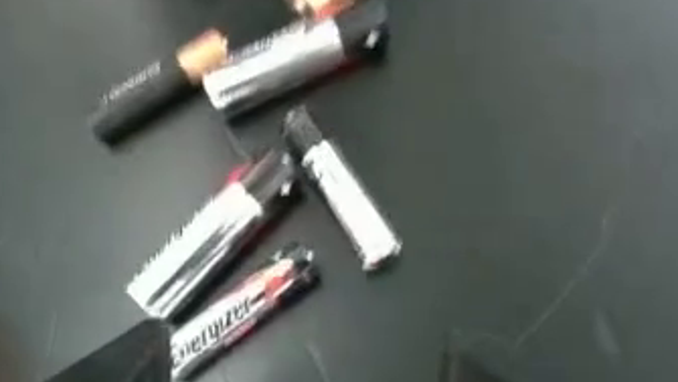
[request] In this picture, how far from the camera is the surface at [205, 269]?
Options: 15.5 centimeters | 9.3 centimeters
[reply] 15.5 centimeters
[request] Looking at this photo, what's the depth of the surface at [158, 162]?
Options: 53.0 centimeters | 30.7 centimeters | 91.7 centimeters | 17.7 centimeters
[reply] 17.7 centimeters
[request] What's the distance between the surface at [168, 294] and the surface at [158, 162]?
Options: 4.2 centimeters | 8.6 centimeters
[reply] 4.2 centimeters
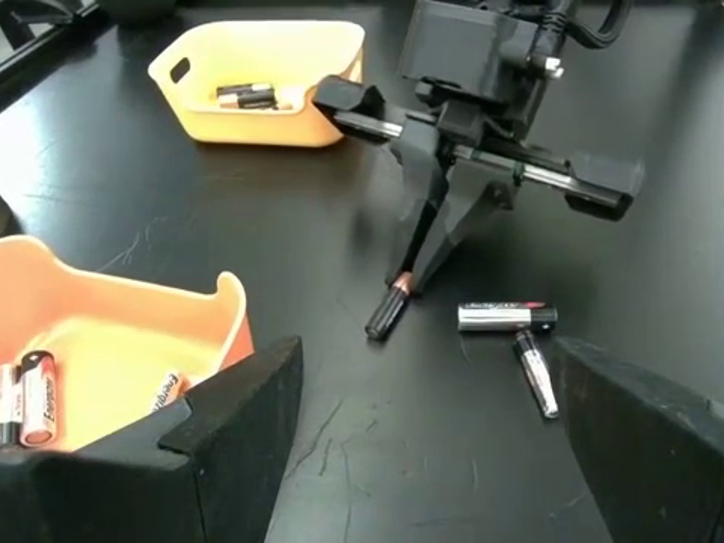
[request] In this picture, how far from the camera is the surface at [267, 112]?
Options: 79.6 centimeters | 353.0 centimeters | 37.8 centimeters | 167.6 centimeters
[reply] 37.8 centimeters
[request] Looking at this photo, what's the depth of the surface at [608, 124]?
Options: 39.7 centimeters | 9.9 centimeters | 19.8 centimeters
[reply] 39.7 centimeters
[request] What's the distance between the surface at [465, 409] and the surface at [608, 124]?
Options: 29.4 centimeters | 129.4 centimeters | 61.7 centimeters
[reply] 29.4 centimeters
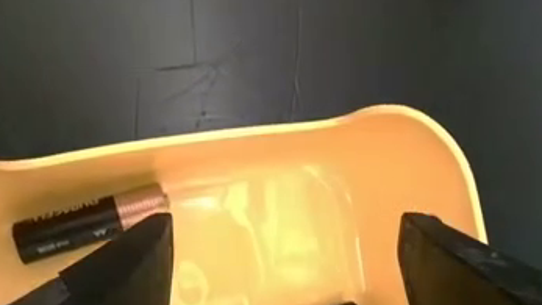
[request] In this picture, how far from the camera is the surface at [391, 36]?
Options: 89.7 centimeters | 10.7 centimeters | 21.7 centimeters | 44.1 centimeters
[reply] 21.7 centimeters
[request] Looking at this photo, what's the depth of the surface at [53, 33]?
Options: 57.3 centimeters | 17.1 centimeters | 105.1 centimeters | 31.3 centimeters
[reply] 17.1 centimeters
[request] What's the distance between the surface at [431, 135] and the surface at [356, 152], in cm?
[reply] 3.2 centimeters
